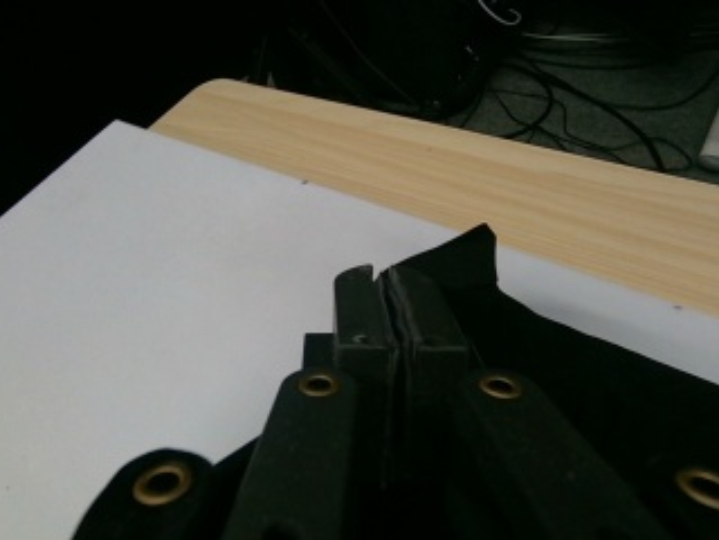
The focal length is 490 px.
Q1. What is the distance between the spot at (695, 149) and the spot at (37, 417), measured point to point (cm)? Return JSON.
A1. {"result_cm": 132.6}

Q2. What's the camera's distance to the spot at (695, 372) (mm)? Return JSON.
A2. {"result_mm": 188}

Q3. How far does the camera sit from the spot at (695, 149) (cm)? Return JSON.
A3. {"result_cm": 113.1}

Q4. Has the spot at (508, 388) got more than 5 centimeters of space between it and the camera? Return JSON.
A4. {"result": true}

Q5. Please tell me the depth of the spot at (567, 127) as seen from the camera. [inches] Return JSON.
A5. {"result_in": 49.5}

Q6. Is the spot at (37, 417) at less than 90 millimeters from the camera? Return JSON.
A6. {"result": false}

